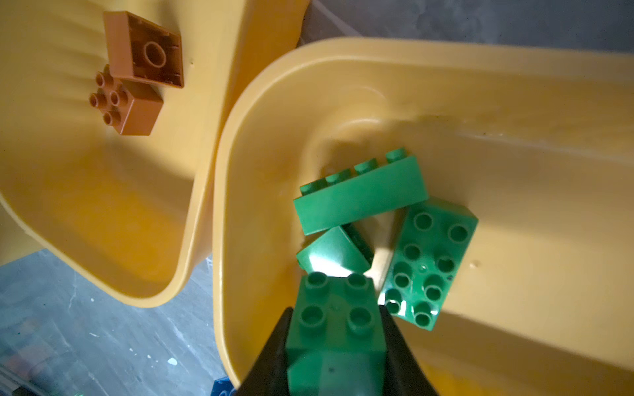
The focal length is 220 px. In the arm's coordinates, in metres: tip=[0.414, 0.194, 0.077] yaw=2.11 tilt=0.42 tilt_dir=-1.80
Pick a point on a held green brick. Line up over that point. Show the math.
Held green brick: pixel (334, 309)
Where the gripper would land: (327, 317)
Error right in the picture: about 0.006 m
Error up in the picture: about 0.012 m
Picture right, in the arm's axes = (cos(yaw), sin(yaw)) = (cos(2.11), sin(2.11)) = (-0.513, 0.858)
Picture up, in the arm's axes = (-sin(yaw), cos(yaw)) = (-0.858, -0.513)
Move = error right * picture right + error up * picture up = 0.006 * (-0.513, 0.858) + 0.012 * (-0.858, -0.513) = (-0.013, -0.001) m
Goal = tip + move = (0.414, 0.194) + (-0.013, -0.001) = (0.401, 0.193) m
Length of the move = sqrt((-0.013)^2 + (-0.001)^2) = 0.013 m
Lined up to begin with (within 0.02 m)? 0.013 < 0.02, so yes
